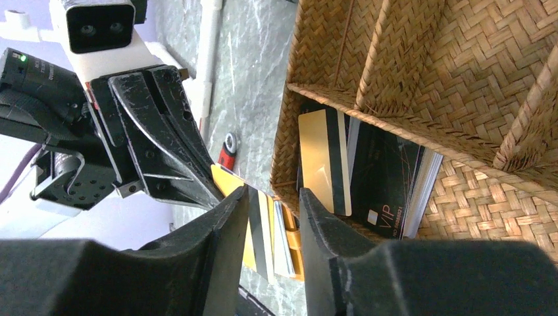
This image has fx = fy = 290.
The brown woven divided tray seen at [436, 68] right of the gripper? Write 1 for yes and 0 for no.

1

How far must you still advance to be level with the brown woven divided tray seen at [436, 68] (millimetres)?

92 millimetres

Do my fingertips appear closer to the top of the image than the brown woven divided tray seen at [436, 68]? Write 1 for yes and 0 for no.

0

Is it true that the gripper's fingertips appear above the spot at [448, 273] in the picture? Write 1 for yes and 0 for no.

1

